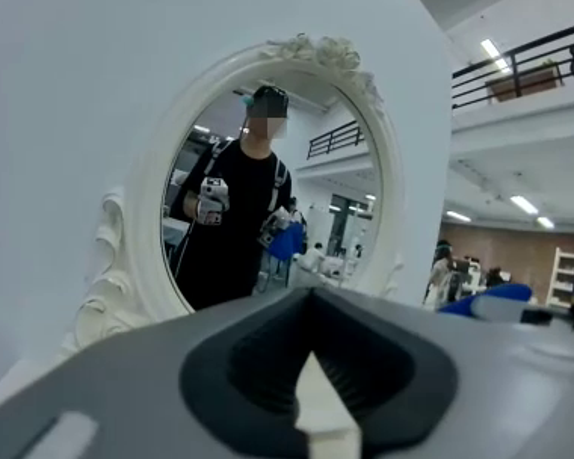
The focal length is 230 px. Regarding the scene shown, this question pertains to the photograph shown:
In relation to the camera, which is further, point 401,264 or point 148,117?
point 401,264

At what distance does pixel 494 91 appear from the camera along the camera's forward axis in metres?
1.796

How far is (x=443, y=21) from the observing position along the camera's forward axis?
209.7 cm

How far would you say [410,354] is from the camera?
59 millimetres

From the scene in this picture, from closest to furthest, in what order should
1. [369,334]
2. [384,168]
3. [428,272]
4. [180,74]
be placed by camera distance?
[369,334], [180,74], [384,168], [428,272]

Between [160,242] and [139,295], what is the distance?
95 millimetres

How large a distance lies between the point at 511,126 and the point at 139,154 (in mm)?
2830

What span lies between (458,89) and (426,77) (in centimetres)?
292.5

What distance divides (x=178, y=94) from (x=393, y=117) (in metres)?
0.498

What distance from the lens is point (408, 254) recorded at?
57.6cm

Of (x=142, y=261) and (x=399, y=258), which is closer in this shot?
(x=142, y=261)

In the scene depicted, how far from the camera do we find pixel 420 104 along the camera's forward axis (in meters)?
0.539

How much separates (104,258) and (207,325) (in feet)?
1.188

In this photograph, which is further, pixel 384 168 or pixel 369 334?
pixel 384 168

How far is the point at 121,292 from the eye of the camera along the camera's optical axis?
338 mm

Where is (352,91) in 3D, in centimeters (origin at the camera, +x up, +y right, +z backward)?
(29.3, 14.1, -41.5)

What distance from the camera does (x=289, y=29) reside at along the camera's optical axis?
355 millimetres

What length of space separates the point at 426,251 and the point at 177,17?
0.843 meters

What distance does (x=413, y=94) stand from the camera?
52.1 centimetres

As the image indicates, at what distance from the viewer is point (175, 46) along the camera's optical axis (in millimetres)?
294

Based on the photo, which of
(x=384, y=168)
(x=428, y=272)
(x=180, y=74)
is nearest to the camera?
(x=180, y=74)

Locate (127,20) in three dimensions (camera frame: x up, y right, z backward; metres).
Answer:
(0.359, -0.308, -0.259)

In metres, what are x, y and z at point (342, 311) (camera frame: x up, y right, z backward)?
(-0.034, 0.022, -0.092)
